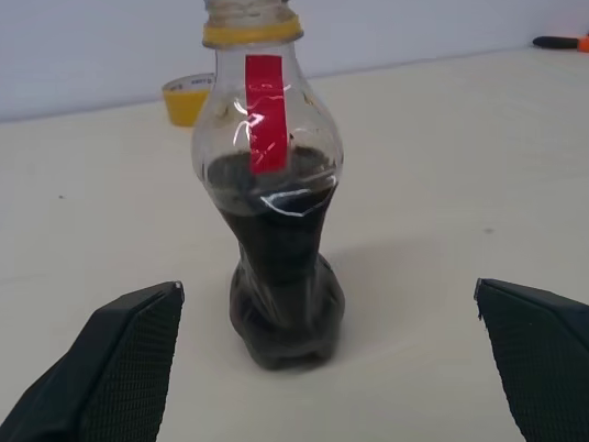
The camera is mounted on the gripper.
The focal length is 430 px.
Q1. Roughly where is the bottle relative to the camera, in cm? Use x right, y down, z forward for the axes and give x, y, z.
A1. (-0.9, -3.5, 14.1)

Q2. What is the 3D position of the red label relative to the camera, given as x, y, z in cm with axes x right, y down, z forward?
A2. (-1.0, -6.0, 14.0)

